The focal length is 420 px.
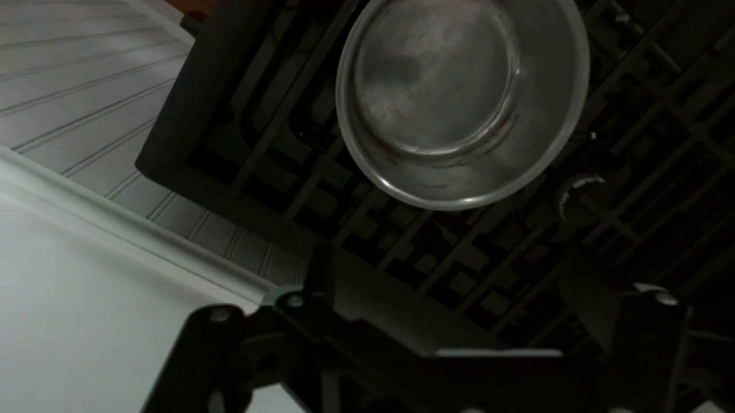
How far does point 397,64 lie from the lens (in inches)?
12.73

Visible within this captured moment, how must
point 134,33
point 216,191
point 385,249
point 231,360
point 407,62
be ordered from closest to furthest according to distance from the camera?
point 231,360, point 407,62, point 216,191, point 385,249, point 134,33

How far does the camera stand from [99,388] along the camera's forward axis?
34.8 cm

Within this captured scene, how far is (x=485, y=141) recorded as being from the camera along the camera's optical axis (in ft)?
1.146

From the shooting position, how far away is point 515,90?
330 mm

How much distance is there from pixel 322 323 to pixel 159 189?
0.467 m

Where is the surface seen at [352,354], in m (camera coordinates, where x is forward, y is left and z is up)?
(0.086, 0.004, -0.030)

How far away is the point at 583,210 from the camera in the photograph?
41.2 cm

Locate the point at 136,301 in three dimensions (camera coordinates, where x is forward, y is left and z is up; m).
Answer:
(0.405, 0.224, -0.090)

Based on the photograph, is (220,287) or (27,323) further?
(220,287)

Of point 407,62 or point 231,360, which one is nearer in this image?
point 231,360

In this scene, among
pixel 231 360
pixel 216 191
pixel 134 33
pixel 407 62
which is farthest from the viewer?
pixel 134 33

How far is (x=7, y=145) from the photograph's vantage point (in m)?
0.412

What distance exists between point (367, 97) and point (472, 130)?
9.3 cm

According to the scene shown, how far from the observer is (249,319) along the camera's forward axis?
0.113m

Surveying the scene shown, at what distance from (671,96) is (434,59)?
0.677 ft

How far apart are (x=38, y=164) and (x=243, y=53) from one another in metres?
0.262

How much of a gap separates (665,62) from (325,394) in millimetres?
386

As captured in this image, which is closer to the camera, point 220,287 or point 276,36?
point 276,36

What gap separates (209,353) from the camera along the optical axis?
9.3cm

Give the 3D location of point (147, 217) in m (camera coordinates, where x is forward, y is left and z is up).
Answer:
(0.450, 0.238, -0.010)

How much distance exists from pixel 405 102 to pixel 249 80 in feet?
0.434

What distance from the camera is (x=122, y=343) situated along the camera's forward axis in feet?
1.238
